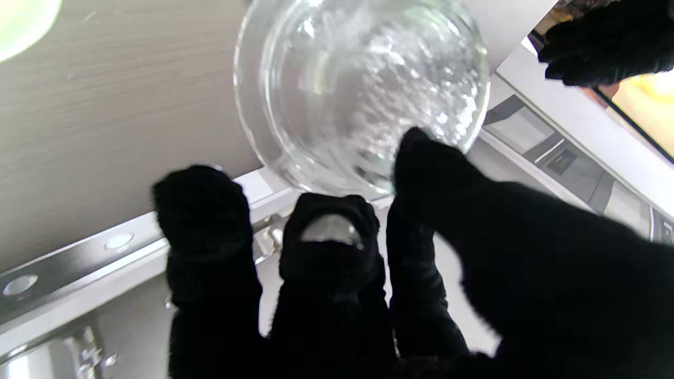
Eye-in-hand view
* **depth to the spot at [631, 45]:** 0.21 m.
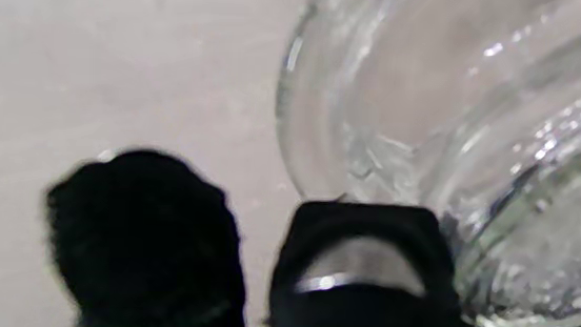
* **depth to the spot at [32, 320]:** 0.31 m.
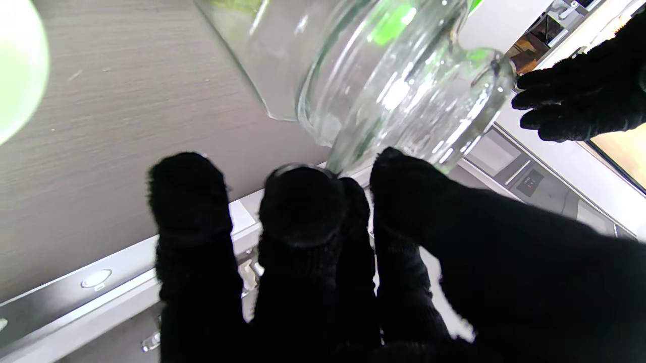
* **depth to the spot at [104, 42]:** 0.17 m.
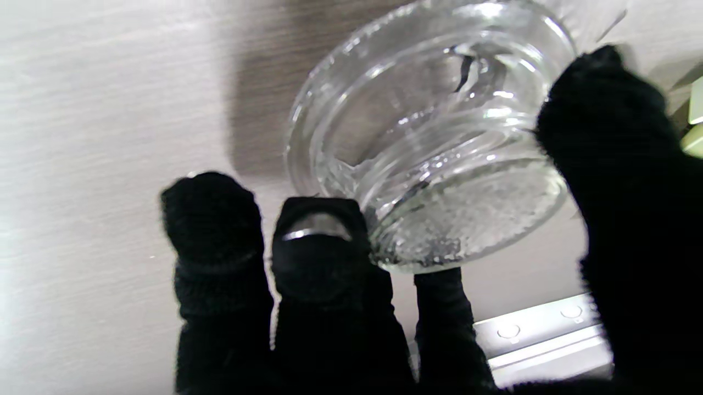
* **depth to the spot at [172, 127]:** 0.10 m.
